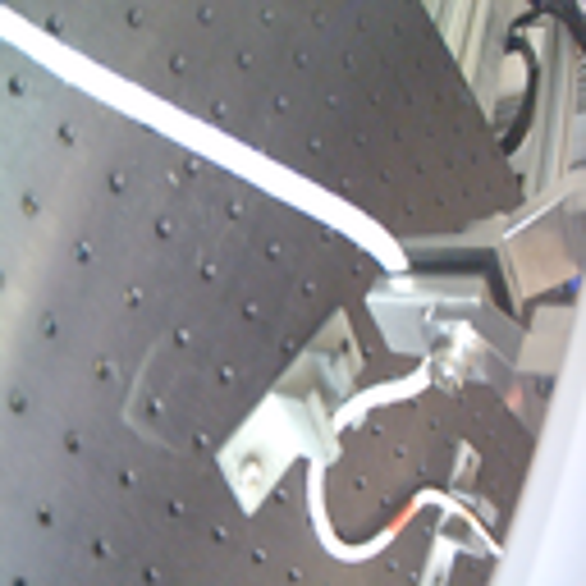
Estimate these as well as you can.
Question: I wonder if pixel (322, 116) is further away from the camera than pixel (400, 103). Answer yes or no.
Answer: No.

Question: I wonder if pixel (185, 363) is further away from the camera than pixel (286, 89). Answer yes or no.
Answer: No.

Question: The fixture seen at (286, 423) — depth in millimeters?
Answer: Roughly 224 mm.

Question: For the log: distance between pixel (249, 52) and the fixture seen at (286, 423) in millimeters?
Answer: Roughly 135 mm.

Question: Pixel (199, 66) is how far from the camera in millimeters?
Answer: Roughly 204 mm.

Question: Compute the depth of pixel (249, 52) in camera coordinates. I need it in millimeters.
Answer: Roughly 221 mm.

